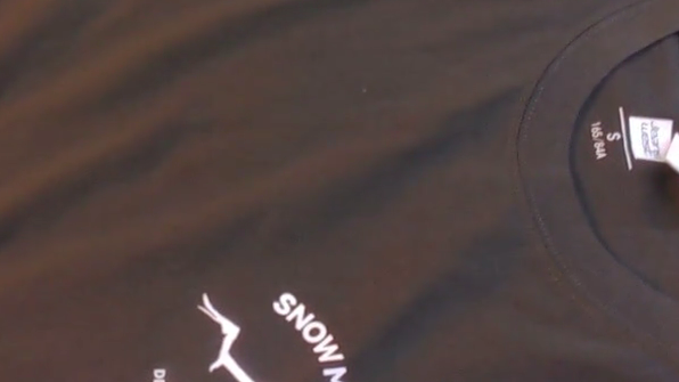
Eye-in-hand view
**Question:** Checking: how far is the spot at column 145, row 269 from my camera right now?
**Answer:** about 40.8 cm

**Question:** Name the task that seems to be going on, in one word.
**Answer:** Folding

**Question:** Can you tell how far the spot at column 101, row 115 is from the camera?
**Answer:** about 44.0 cm

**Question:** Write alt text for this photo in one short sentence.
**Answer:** A dark T-shirt with a white printed design lies spread out, seen close up.

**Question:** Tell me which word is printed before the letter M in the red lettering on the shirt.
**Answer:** The lettering is white, not red; the word is "SNOW".

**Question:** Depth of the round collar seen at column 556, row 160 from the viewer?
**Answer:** about 44.7 cm

